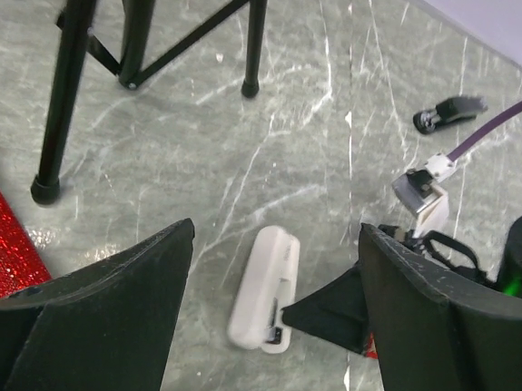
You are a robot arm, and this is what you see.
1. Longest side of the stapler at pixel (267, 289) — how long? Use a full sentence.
Physically, the stapler at pixel (267, 289) is about 10.7 centimetres in length.
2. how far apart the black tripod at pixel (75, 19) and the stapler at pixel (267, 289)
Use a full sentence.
In the real scene, the black tripod at pixel (75, 19) and the stapler at pixel (267, 289) are separated by 23.5 centimetres, point to point.
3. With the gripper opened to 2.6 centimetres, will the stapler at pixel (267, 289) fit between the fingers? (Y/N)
N
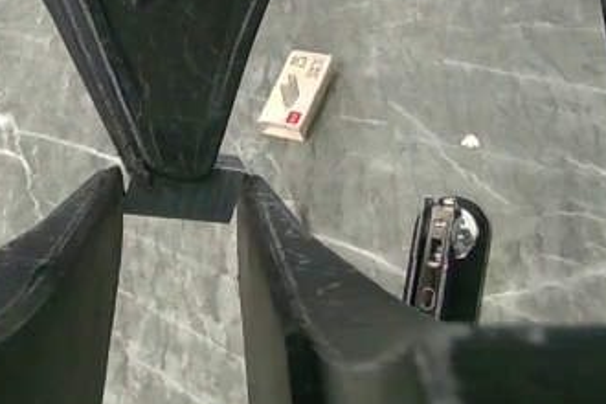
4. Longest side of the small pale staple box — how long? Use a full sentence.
Physically, the small pale staple box is about 5.7 centimetres in length.
